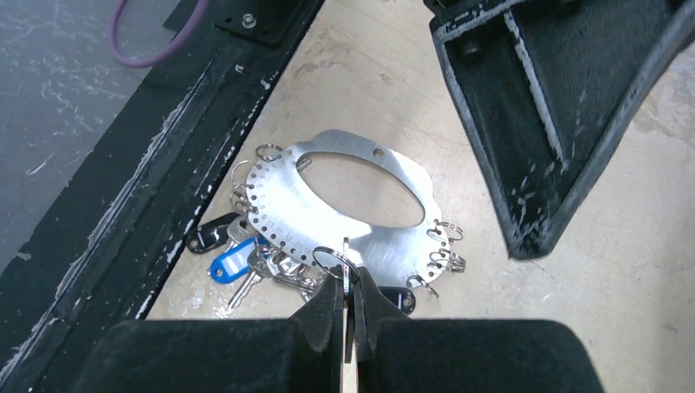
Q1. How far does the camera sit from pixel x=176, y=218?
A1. 28.7 centimetres

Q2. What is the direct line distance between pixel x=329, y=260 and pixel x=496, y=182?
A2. 17.6 centimetres

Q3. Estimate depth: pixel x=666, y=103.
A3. 33.0 centimetres

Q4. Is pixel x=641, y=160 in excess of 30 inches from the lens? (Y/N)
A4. N

